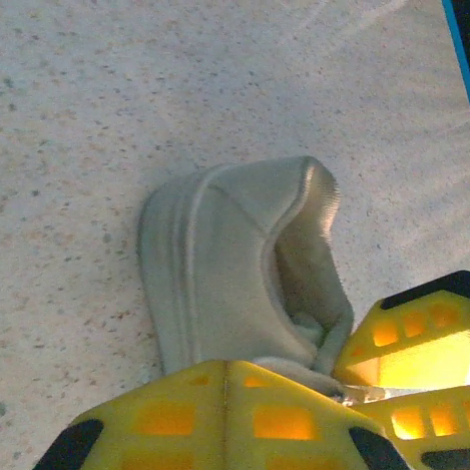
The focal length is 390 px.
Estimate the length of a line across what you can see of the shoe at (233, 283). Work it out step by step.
True size ≈ 9.4 cm
Opposite edges: (146, 294), (334, 271)
Size in pixels = √((334 - 146)² + (294 - 271)²) = 189 px
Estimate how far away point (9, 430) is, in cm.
15.6
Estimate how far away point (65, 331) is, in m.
0.176
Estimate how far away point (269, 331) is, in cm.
15.6
